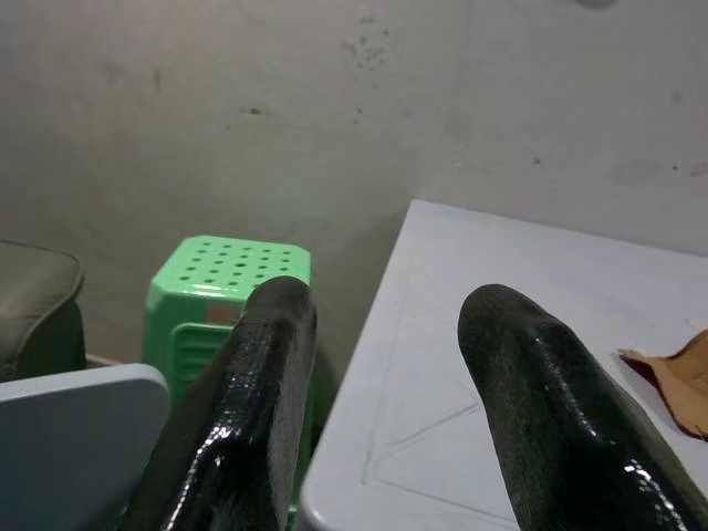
- Find the depth of the spot at pixel <189, 164>. Answer in a sentence.
- From the lens, the spot at pixel <189, 164> is about 0.98 m away.
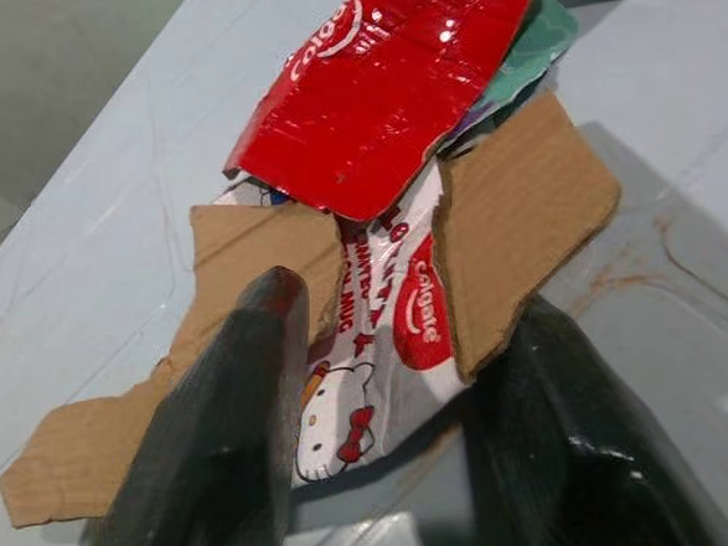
- Find the depth of the spot at pixel <542, 350>. Answer in a sentence.
- From the lens, the spot at pixel <542, 350> is about 0.08 m away.
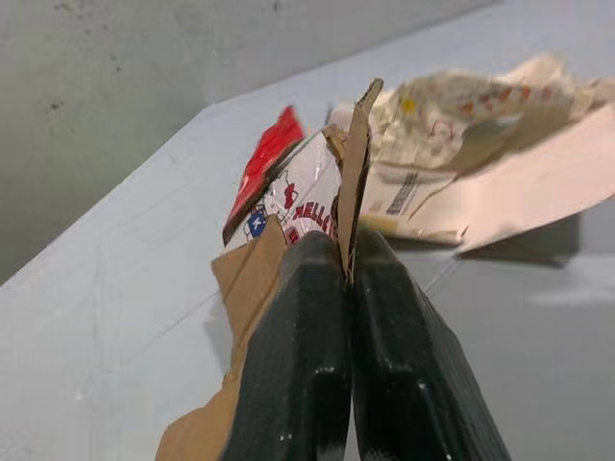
- Find the depth of the spot at pixel <495, 89>. Answer in a sentence.
- From the lens, the spot at pixel <495, 89> is about 0.22 m away.
